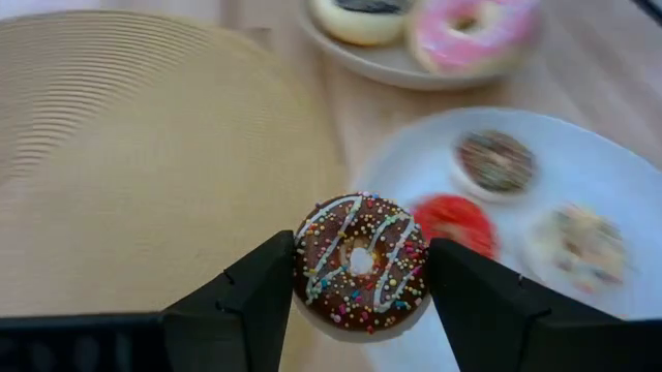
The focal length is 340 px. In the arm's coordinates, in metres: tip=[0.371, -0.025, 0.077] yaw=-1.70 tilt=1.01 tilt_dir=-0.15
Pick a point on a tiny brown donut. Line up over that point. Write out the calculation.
Tiny brown donut: pixel (360, 261)
Where the gripper would land: (364, 247)
Gap right in the image: about -0.002 m
Gap up in the image: about -0.006 m
Image right, in the arm's axes = (cos(yaw), sin(yaw)) = (cos(-1.70), sin(-1.70)) = (-0.129, -0.992)
Image up, in the arm's axes = (-sin(yaw), cos(yaw)) = (0.992, -0.129)
Move = gap right * image right + gap up * image up = -0.002 * (-0.129, -0.992) + (-0.006) * (0.992, -0.129) = (-0.006, 0.003) m
New position = tip + move = (0.371, -0.025) + (-0.006, 0.003) = (0.365, -0.022) m
Distance to move = sqrt((-0.006)^2 + 0.003^2) = 0.007 m
Already lined up (within 0.02 m)? 0.007 < 0.02, so yes
